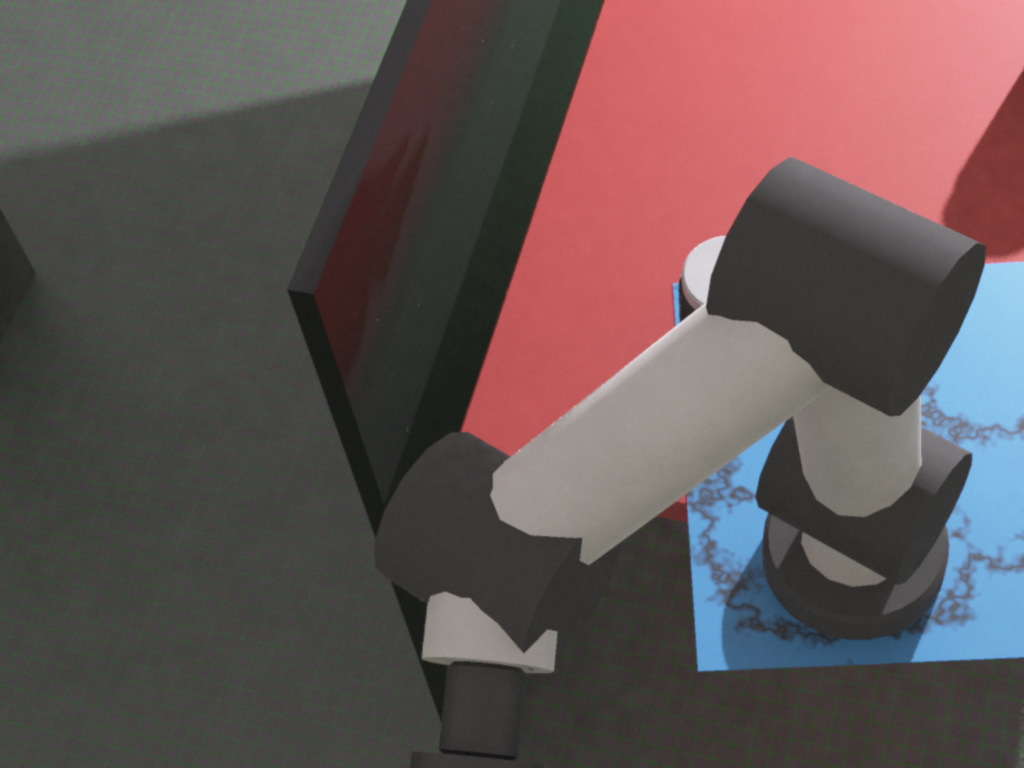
does the camera sit more than 0.77 m from the spot at pixel [669, 485]
=> yes
From the camera, how far is the spot at pixel [826, 594]?
=> 1.25 m
Estimate the distance from the camera to the spot at pixel [151, 592].
=> 2.20 m
I'm trying to tell which is farther from the camera, the spot at pixel [917, 234] or the spot at pixel [911, 594].
=> the spot at pixel [911, 594]
What is the distance between the camera and the spot at pixel [486, 519]?
=> 1.00 m
What's the depth of the spot at pixel [902, 676] in this frame?
=> 2.04 m
